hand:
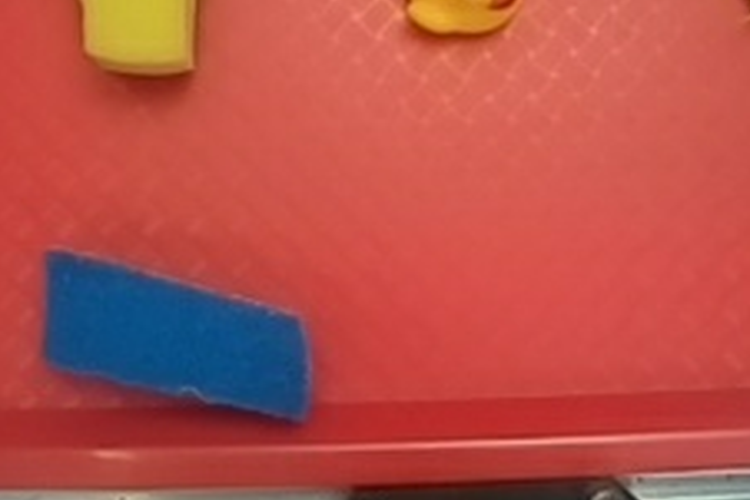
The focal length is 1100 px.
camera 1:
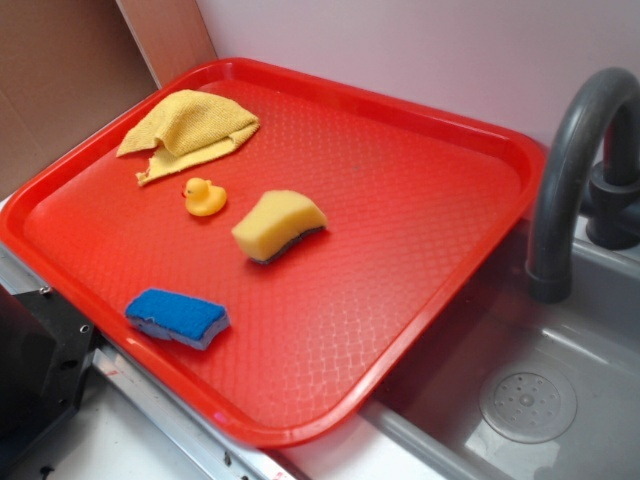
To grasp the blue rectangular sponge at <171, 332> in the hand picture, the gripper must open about 0.026 metres.
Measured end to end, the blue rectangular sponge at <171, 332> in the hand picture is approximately 0.067 metres.
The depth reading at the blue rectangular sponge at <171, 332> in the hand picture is 0.267 metres.
